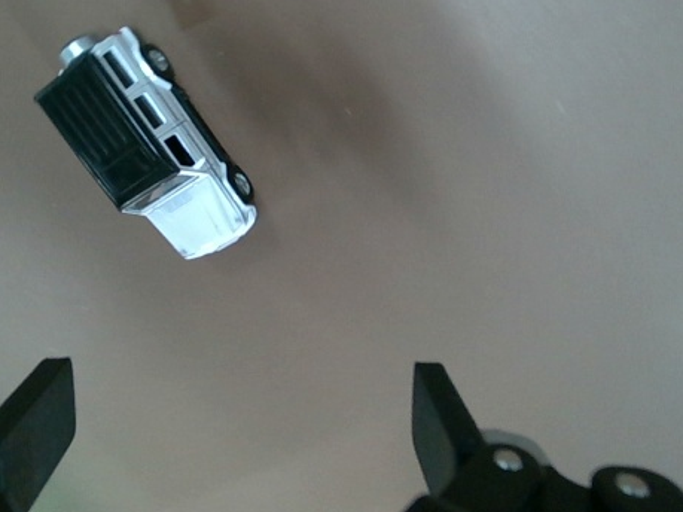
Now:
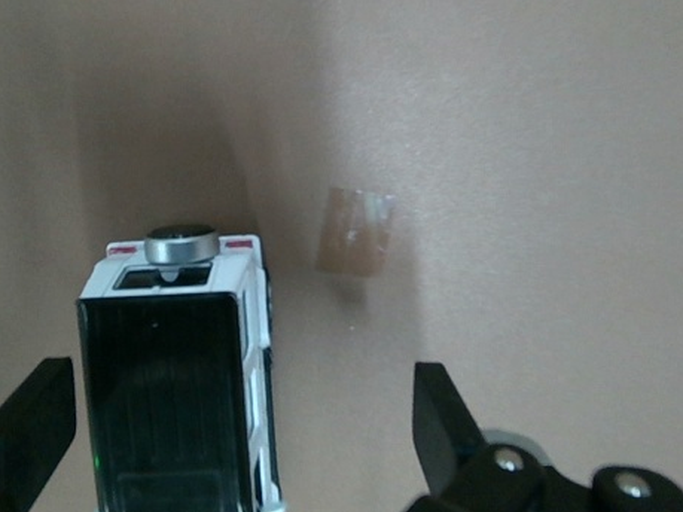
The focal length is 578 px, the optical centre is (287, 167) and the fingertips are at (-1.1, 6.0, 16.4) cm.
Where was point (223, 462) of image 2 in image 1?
[138, 140]
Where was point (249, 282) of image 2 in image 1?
[118, 46]
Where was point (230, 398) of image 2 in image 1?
[123, 106]
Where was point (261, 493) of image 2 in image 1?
[188, 157]
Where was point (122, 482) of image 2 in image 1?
[103, 173]
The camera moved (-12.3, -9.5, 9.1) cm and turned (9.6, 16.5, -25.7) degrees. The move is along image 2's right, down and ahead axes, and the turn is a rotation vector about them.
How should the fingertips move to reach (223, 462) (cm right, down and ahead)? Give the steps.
In image 1: (138, 140)
Lens distortion: small
Corrected for the turn = (138, 140) rotated by (-9.6, -16.5, 25.7) degrees = (-44, 127)
Disparity in y = 127 - 462 = -335 px
Pixels from centre = 127 - 167 = -40 px
Depth = (focal length * move down - pixels from centre * move ahead) / disparity = (578 * (-9.5) - (-40) * 9.1) / (-335) = (-5491 - (-364)) / (-335) = -5127 / (-335) = 15.3 cm
Right of the camera = (x - centre x) * depth / focal length = (223 - 287) * 15.3 / 578 = -1.7 cm
Down from the camera = (y - centre y) * depth / focal length = (462 - 167) * 15.3 / 578 = 7.8 cm
Offset = (right, down, depth) - fingertips = (-1.7, 7.8, 15.3) - (-1.1, 6.0, 16.4) = (-0.6, 1.8, -1.1) cm
Would the fingertips close on that exact spot? maybe
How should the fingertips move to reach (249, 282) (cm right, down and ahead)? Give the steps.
In image 1: (118, 46)
Lens distortion: small
Corrected for the turn = (118, 46) rotated by (-9.6, -16.5, 25.7) degrees = (-12, 28)
Disparity in x = -12 - 249 = -261 px
Pixels from centre = -12 - 287 = -299 px
Depth = (focal length * move right - pixels from centre * move ahead) / disparity = (578 * (-12.3) - (-299) * 9.1) / (-261) = (-7109.4 - (-2720.9)) / (-261) = -4388.5 / (-261) = 16.8 cm
Right of the camera = (x - centre x) * depth / focal length = (249 - 287) * 16.8 / 578 = -1.1 cm
Down from the camera = (y - centre y) * depth / focal length = (282 - 167) * 16.8 / 578 = 3.3 cm
Offset = (right, down, depth) - fingertips = (-1.1, 3.3, 16.8) - (-1.1, 6.0, 16.4) = (0.0, -2.7, 0.4) cm
Would the fingertips close on that exact spot? no
